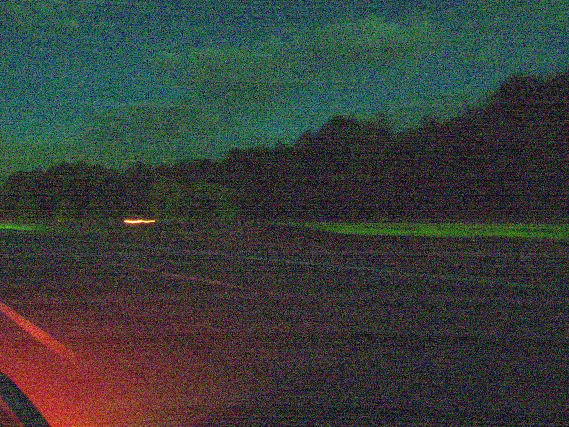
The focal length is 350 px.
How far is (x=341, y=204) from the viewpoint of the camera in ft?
216

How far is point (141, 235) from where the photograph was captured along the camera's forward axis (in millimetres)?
20764

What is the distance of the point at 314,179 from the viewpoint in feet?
261

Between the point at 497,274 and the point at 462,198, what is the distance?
48.0m

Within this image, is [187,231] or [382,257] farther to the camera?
[187,231]

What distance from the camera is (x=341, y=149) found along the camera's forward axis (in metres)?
66.1

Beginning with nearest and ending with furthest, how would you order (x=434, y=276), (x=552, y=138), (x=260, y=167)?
1. (x=434, y=276)
2. (x=552, y=138)
3. (x=260, y=167)

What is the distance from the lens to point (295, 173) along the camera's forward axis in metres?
70.5

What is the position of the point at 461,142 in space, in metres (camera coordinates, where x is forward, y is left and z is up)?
(53.62, -26.93, 10.46)

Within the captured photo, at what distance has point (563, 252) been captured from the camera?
7666mm

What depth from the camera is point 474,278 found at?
26.1 ft

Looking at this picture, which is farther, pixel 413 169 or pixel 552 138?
pixel 413 169

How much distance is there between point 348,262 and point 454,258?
119 inches

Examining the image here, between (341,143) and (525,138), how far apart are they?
29.8 m

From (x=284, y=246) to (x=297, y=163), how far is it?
58424 millimetres

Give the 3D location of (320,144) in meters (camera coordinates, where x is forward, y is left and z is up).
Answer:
(70.89, -7.29, 13.41)

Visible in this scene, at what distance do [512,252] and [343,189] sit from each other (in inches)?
2108

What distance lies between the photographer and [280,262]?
1113 cm

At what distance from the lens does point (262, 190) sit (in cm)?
7952

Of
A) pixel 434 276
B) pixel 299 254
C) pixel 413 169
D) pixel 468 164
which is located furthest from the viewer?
pixel 413 169

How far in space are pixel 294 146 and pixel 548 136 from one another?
4747cm

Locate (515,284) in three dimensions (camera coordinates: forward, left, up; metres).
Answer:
(7.13, -4.69, -1.40)

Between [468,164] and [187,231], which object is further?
[468,164]
